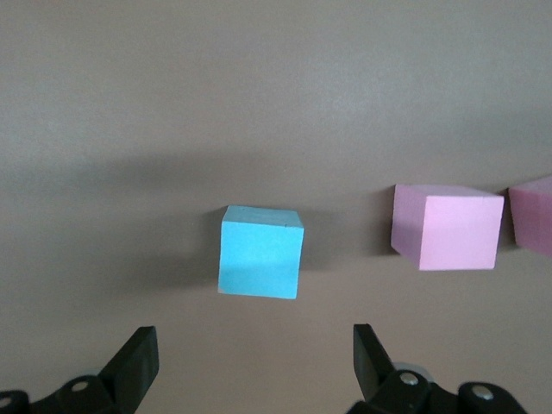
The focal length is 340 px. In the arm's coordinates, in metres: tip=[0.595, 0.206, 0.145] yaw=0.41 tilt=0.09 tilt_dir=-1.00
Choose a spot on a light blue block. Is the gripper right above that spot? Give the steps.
Light blue block: at (261, 239)
Where the gripper would land: (260, 263)
Gap right in the picture: about 0.001 m
Gap up in the picture: about 0.019 m
Picture right, in the arm's axes = (cos(yaw), sin(yaw)) = (cos(0.41), sin(0.41)) = (0.917, 0.399)
Picture up, in the arm's axes = (-sin(yaw), cos(yaw)) = (-0.399, 0.917)
Move = gap right * picture right + gap up * picture up = 0.001 * (0.917, 0.399) + 0.019 * (-0.399, 0.917) = (-0.007, 0.018) m
New position = tip + move = (0.595, 0.206) + (-0.007, 0.018) = (0.588, 0.224) m
Length of the move = sqrt((-0.007)^2 + 0.018^2) = 0.019 m
Lined up (within 0.02 m)? 0.019 < 0.02, so yes
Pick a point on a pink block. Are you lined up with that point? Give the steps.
Pink block: at (445, 224)
Where the gripper would land: (260, 263)
Gap right in the picture: about 0.141 m
Gap up in the picture: about 0.027 m
Picture right, in the arm's axes = (cos(yaw), sin(yaw)) = (cos(0.41), sin(0.41)) = (0.917, 0.399)
Picture up, in the arm's axes = (-sin(yaw), cos(yaw)) = (-0.399, 0.917)
Move = gap right * picture right + gap up * picture up = 0.141 * (0.917, 0.399) + 0.027 * (-0.399, 0.917) = (0.119, 0.081) m
New position = tip + move = (0.595, 0.206) + (0.119, 0.081) = (0.714, 0.287) m
Length of the move = sqrt(0.119^2 + 0.081^2) = 0.144 m
Lined up (within 0.02 m)? 0.144 >= 0.02, so no
